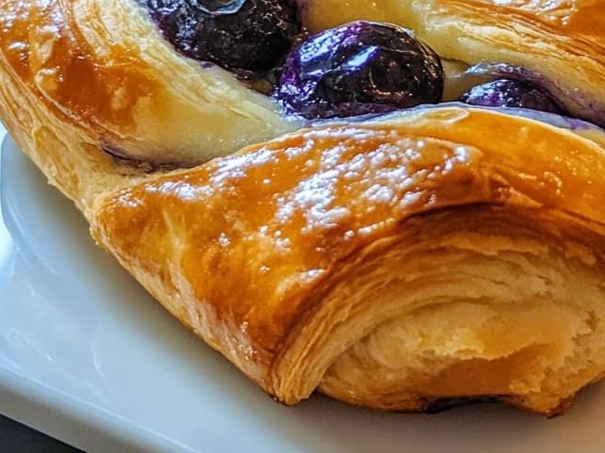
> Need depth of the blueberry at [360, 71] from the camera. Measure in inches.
6.8 inches.
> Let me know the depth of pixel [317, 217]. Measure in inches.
6.4 inches.
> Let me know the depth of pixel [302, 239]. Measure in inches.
6.4 inches.
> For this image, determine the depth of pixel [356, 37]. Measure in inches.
6.9 inches.
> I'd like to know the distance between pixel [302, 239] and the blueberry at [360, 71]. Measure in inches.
0.7 inches.
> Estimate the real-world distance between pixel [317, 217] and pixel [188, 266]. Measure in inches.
0.5 inches.
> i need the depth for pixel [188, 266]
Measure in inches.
6.6 inches.
